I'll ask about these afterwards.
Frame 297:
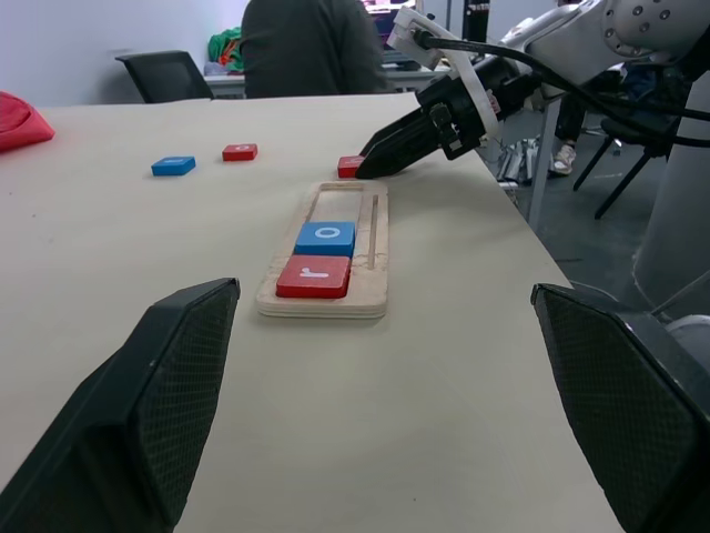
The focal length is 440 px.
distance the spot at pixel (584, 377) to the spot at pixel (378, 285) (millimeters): 123
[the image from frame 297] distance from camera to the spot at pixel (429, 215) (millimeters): 286
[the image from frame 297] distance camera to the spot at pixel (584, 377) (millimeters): 80
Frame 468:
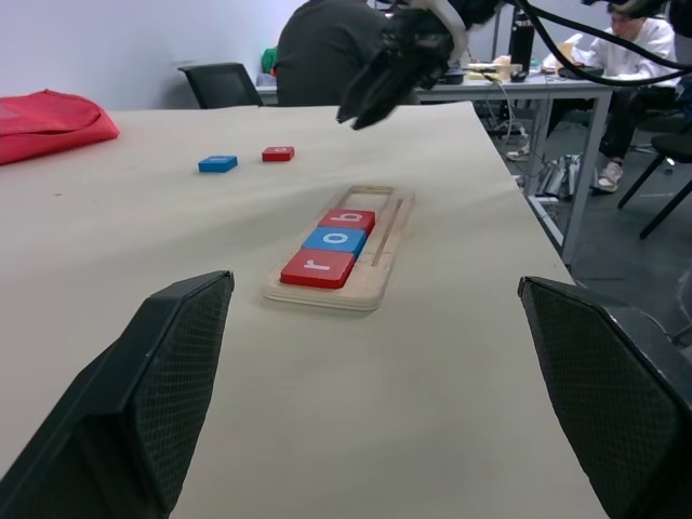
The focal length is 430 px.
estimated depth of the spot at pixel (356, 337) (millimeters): 179
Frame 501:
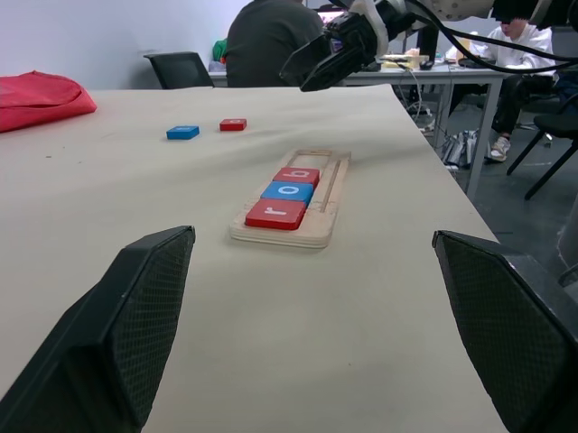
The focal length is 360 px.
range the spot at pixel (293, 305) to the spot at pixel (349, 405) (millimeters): 52
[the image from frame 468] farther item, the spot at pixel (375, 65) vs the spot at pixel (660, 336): spot at pixel (375, 65)
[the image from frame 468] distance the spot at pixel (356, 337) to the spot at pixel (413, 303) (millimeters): 37
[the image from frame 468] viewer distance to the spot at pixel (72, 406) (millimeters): 56
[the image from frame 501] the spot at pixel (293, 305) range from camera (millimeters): 155
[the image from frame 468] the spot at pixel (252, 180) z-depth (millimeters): 389
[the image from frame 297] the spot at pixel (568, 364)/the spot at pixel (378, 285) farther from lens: spot at pixel (378, 285)
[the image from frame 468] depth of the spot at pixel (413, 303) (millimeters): 201
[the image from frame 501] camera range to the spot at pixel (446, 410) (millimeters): 103
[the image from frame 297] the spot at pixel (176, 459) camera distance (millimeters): 69
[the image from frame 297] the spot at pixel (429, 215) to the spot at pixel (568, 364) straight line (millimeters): 207
